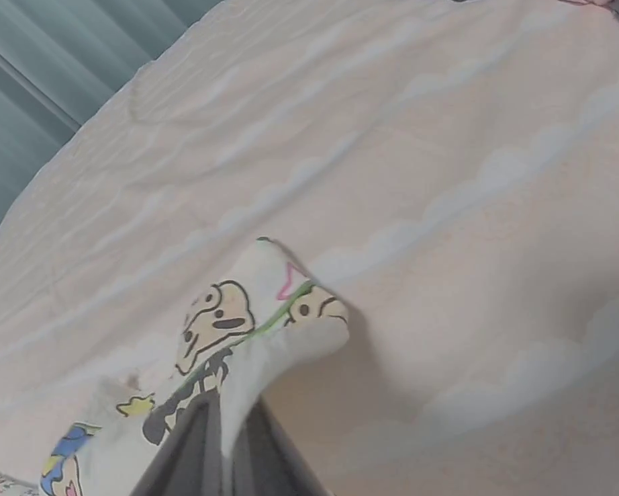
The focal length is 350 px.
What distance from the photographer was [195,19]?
3.241 ft

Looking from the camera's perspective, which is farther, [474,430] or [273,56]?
[273,56]

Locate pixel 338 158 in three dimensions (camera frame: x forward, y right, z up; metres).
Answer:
(0.197, 0.017, 0.050)

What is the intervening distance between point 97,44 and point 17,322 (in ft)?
3.472

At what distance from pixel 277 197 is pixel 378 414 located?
0.433ft

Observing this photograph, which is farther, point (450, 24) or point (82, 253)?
point (82, 253)

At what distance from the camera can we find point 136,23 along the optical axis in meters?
0.925

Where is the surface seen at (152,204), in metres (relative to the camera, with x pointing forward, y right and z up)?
(0.297, -0.144, 0.039)

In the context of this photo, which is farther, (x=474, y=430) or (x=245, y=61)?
(x=245, y=61)

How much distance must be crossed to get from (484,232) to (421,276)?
0.097 ft

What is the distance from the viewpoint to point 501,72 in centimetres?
17.0

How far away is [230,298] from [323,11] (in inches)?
13.28

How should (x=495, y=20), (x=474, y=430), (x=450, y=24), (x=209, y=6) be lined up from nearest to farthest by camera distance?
(x=474, y=430) → (x=495, y=20) → (x=450, y=24) → (x=209, y=6)

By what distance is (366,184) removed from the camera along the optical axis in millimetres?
175

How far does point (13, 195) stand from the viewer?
118.7 cm

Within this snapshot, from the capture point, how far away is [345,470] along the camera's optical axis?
109mm

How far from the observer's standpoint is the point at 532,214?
0.418 ft

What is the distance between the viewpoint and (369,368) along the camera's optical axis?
127 millimetres

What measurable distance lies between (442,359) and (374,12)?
0.953 ft

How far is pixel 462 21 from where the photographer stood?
0.209 metres

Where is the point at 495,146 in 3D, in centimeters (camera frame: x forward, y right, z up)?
(15.0, 8.6, 4.3)

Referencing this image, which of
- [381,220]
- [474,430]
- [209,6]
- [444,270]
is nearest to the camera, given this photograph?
[474,430]

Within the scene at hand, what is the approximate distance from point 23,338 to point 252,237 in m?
0.327
